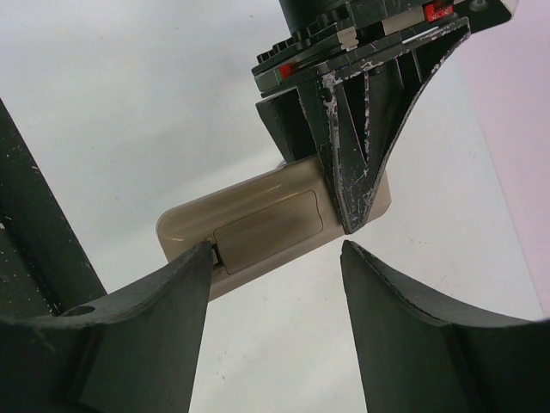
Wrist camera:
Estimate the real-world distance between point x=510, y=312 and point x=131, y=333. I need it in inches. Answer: roughly 30.0 inches
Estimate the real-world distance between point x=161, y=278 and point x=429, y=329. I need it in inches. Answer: roughly 2.9 inches
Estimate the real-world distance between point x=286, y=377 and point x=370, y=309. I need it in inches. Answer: roughly 12.8 inches
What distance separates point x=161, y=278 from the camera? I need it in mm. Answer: roughly 99 millimetres
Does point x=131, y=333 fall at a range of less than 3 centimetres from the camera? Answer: no
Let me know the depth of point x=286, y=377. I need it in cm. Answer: roughly 38.1 centimetres
